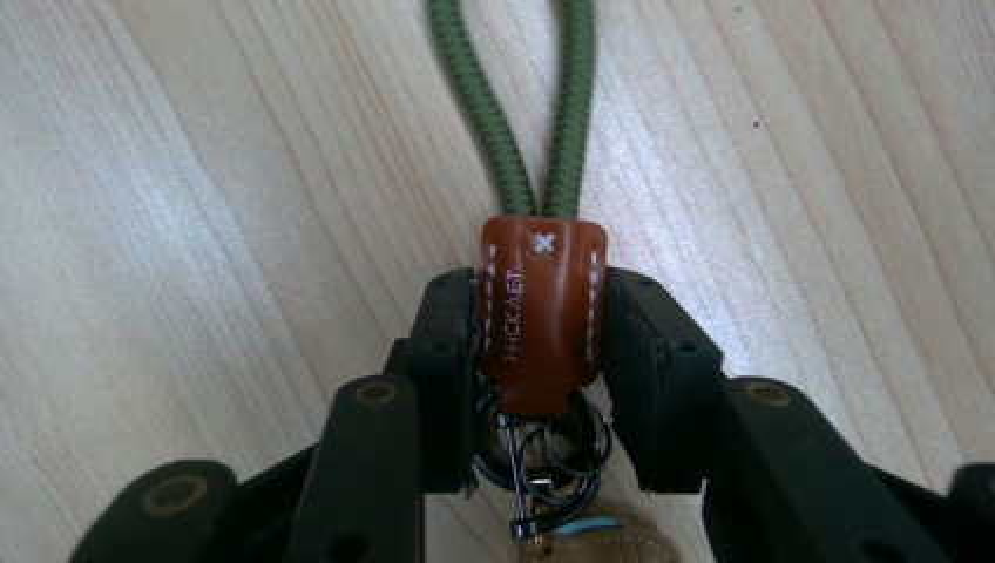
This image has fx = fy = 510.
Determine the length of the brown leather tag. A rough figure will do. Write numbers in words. thirty-two millimetres
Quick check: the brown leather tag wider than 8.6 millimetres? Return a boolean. true
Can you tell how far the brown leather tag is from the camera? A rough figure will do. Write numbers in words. eighty-three millimetres
